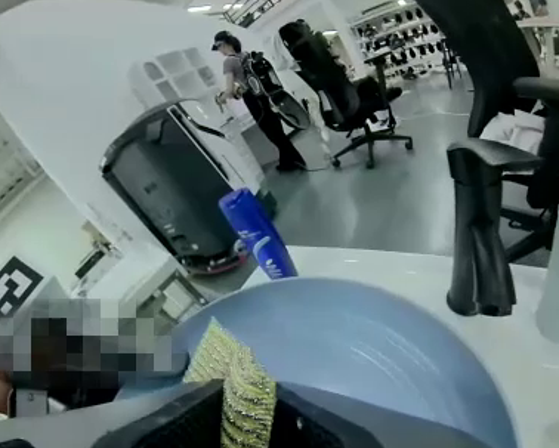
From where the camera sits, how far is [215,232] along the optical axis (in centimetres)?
129.8

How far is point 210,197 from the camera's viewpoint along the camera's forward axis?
1.30m

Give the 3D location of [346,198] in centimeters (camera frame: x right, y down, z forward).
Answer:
(44.7, -17.3, 151.8)

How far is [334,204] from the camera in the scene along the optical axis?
152.6cm

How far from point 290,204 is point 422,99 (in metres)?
2.37

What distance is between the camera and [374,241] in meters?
1.12

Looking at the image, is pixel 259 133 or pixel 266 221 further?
pixel 259 133

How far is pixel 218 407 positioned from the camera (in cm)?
7.2

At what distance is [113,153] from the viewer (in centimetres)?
102.1

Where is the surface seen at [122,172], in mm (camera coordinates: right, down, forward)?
(-901, -344, 1134)

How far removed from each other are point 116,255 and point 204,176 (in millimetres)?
953

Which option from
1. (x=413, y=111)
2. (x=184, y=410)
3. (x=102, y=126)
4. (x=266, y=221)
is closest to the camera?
(x=184, y=410)

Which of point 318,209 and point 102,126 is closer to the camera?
point 318,209

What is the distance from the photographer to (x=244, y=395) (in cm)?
7.2

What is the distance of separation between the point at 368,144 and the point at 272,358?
1934mm

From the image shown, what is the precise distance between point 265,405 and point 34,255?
4364mm

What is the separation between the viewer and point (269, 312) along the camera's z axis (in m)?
0.17

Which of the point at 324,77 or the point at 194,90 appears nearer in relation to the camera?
the point at 324,77

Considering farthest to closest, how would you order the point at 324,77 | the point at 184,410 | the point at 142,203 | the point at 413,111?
the point at 413,111, the point at 324,77, the point at 142,203, the point at 184,410

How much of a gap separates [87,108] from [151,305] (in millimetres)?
2245

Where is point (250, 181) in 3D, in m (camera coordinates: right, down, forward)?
(-0.195, -0.301, 1.567)

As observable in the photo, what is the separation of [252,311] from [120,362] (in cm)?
11.1

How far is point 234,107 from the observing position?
2.84 metres
